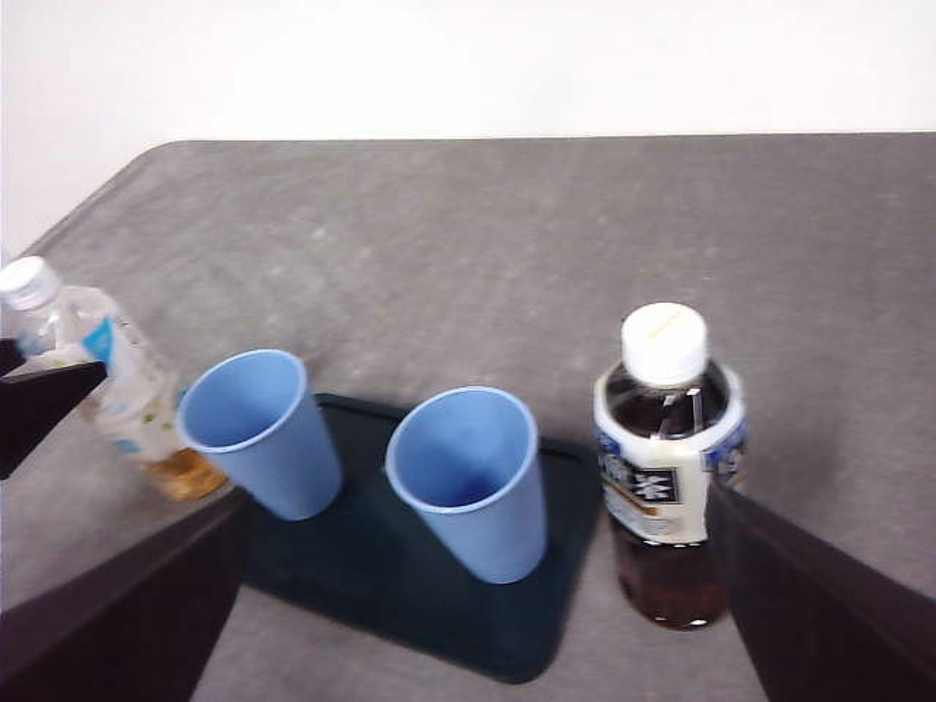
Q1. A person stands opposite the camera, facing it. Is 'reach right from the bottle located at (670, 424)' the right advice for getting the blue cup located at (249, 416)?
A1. yes

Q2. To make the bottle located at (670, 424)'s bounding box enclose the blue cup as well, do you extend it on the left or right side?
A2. left

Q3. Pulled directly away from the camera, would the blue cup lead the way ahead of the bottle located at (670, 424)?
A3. yes

